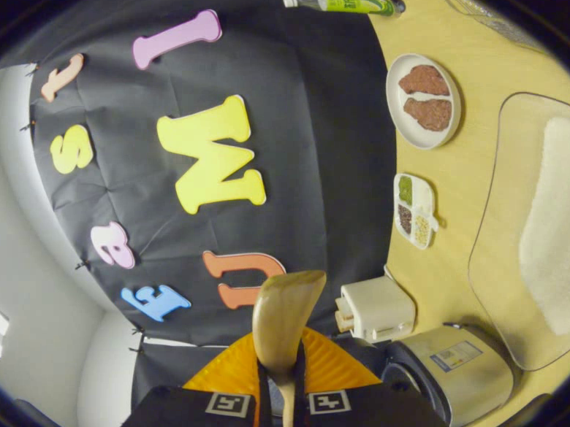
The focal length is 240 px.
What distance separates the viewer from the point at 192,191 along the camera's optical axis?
689 millimetres

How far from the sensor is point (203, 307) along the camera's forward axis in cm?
89.1

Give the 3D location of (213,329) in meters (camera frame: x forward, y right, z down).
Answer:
(0.938, -0.335, 0.615)

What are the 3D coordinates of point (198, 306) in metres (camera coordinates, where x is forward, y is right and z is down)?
(0.888, -0.375, 0.450)

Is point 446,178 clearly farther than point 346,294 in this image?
No

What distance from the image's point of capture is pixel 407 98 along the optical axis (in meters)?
0.37

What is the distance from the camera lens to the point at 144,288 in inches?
34.22

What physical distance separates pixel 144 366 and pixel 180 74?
4.942 ft

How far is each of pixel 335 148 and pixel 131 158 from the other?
643 millimetres

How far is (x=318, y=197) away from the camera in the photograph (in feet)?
2.20

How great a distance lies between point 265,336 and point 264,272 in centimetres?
74.6

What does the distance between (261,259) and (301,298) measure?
71.8 cm

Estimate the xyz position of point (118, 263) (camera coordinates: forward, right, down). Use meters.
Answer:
(0.823, -0.742, 0.232)

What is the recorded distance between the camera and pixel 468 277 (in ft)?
0.96

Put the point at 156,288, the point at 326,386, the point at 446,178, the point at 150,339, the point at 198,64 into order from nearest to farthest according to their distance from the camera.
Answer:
the point at 326,386
the point at 446,178
the point at 198,64
the point at 156,288
the point at 150,339

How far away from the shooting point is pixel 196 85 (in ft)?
1.76

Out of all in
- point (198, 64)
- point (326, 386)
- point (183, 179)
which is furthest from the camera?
point (183, 179)

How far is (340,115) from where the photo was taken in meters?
0.57

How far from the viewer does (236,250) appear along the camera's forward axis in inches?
30.38

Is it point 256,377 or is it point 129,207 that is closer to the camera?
point 256,377

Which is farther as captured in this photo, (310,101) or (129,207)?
(129,207)

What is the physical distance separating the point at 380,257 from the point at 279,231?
1.163ft

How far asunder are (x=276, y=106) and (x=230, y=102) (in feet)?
0.42
